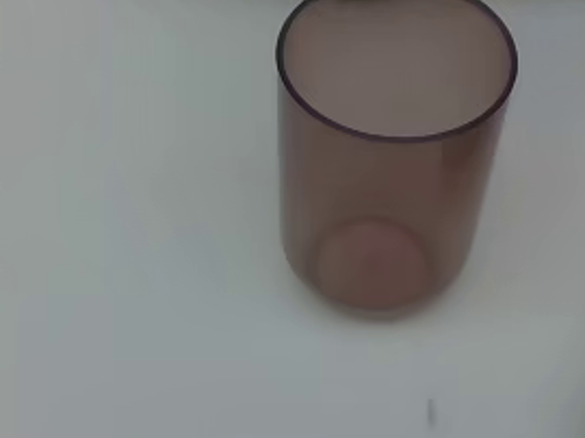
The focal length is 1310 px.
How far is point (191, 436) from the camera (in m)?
0.424
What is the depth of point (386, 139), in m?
0.365
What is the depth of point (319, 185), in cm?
39.6
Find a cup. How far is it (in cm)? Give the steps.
Position in the image: (393, 139)
Endpoints: (280, 149), (495, 149)
Size in pixels = 495 - 280 = 215 px
Real size ≈ 6.4 cm
Depth = focal length · real size / size in pixels = 1310 · 6.4 / 215 = 39.0 cm
